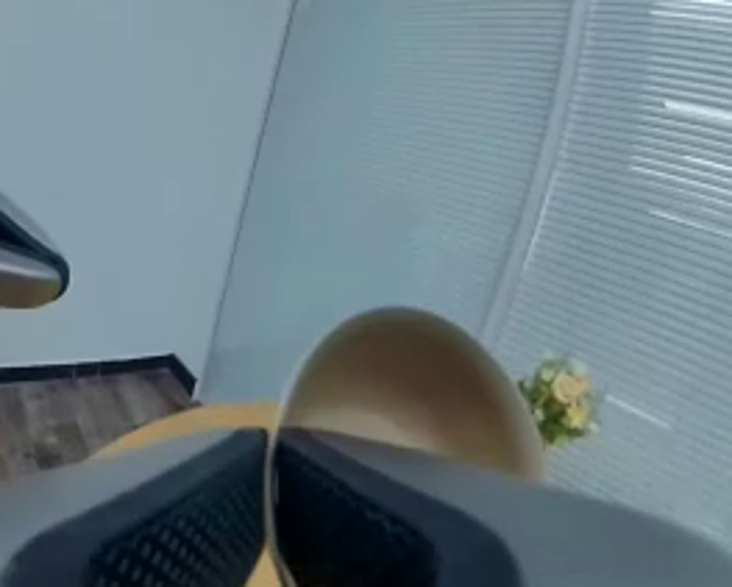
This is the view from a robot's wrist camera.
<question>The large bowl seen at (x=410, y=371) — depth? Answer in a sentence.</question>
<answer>From the viewpoint of this photo, the large bowl seen at (x=410, y=371) is 16.1 cm away.</answer>
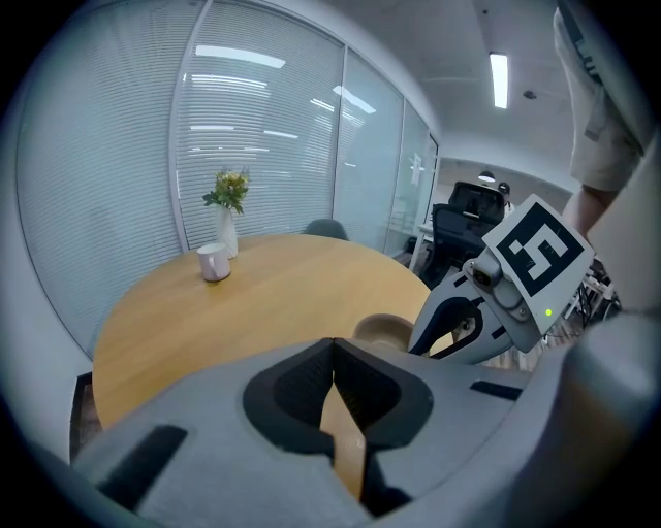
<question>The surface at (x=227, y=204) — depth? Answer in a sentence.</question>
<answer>From the viewpoint of this photo, the surface at (x=227, y=204) is 46.7 cm away.</answer>
